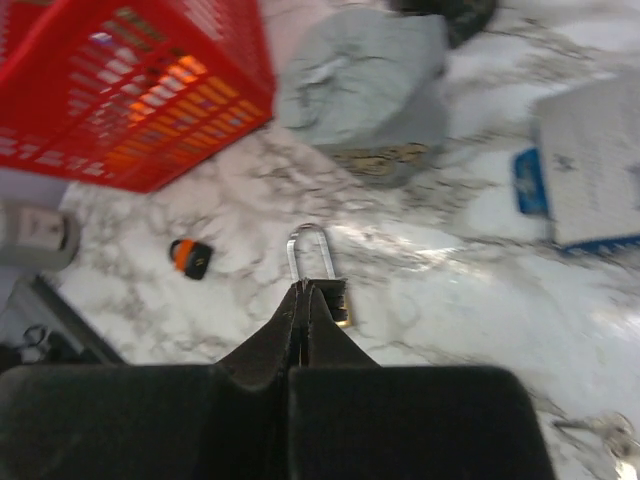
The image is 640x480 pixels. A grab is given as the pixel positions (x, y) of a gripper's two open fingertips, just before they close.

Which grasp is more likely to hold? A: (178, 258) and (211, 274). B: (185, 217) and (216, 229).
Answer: A

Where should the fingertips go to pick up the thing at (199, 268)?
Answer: [[184, 284], [211, 232]]

